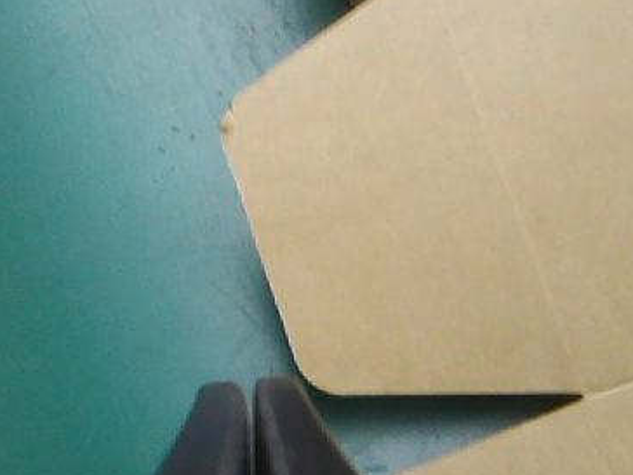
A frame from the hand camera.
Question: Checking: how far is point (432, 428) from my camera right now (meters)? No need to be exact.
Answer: 0.36m.

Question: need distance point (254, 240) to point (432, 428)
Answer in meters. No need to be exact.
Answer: 0.11m.

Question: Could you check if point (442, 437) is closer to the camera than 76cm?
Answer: Yes.

